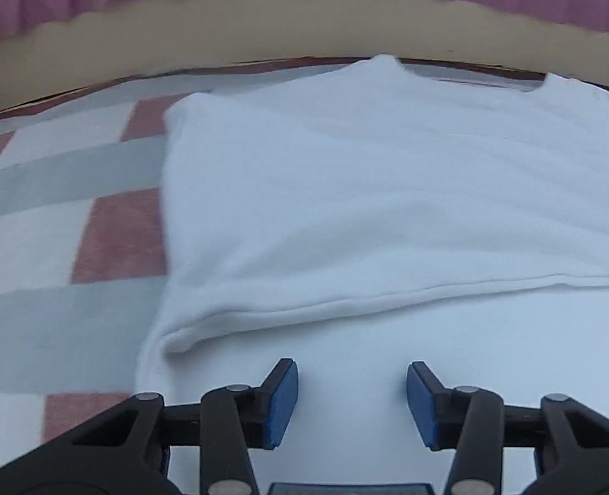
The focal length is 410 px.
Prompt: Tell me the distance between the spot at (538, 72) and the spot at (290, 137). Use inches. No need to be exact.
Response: 13

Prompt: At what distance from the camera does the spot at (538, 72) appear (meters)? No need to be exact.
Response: 0.38

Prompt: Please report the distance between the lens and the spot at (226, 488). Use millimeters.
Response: 60

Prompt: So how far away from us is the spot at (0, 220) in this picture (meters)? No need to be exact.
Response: 0.24

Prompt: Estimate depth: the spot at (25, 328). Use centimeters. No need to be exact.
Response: 18

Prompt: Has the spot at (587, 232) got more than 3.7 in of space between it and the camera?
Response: Yes

